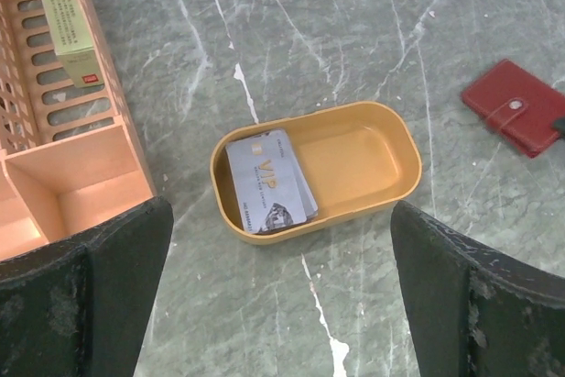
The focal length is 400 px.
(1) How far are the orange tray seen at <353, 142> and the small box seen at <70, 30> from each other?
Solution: 28.4 cm.
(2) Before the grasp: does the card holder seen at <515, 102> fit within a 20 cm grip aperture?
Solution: Yes.
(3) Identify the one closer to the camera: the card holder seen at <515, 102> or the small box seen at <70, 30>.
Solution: The small box.
